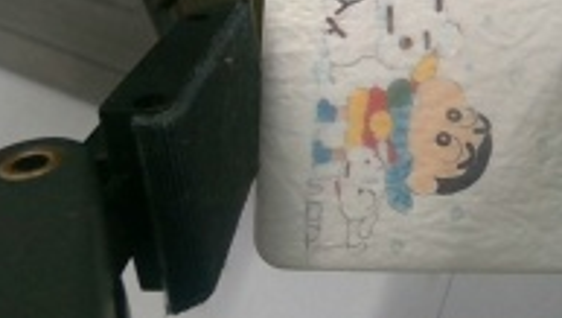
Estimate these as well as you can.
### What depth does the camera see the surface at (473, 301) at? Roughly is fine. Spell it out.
Seven inches

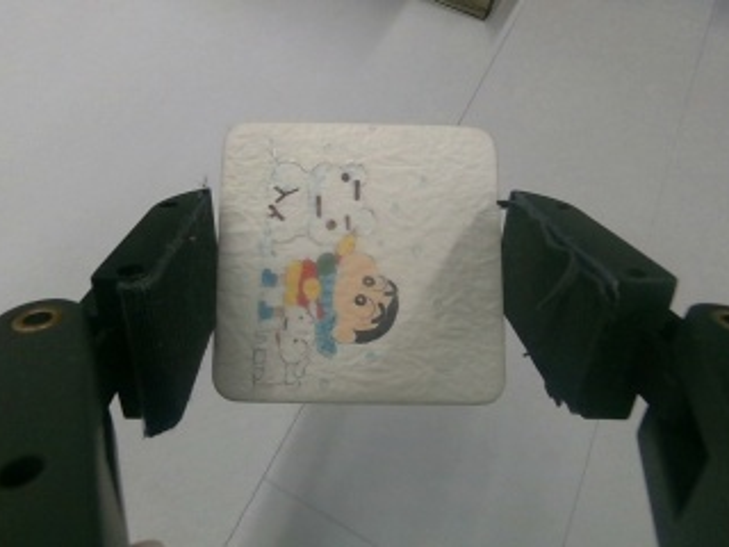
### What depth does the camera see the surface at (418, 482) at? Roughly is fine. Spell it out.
Six inches

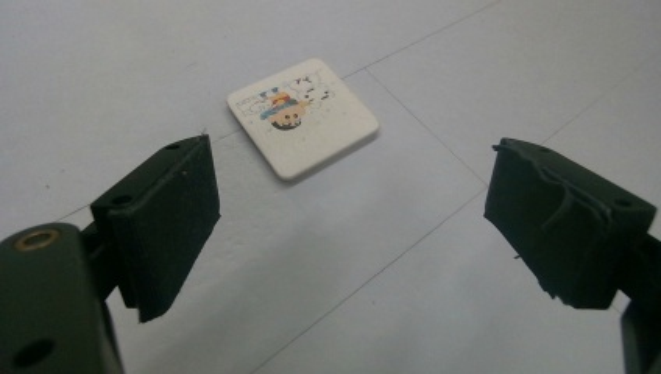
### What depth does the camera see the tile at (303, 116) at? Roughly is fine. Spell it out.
Six inches

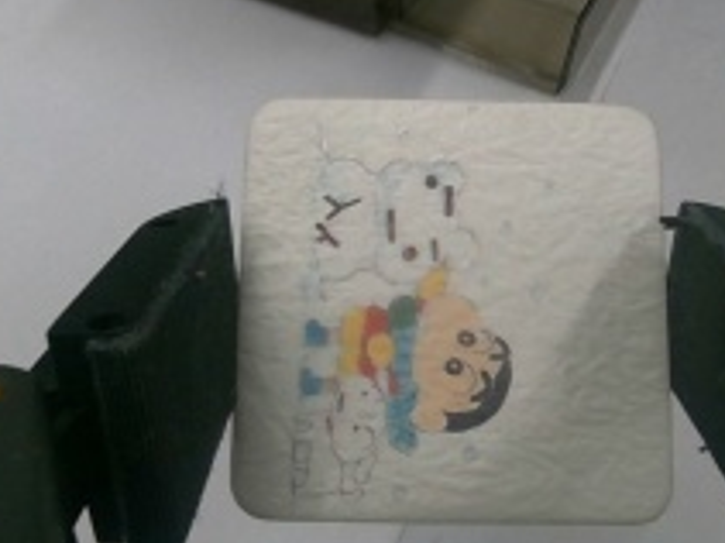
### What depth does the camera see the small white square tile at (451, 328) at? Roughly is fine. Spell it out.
Four inches

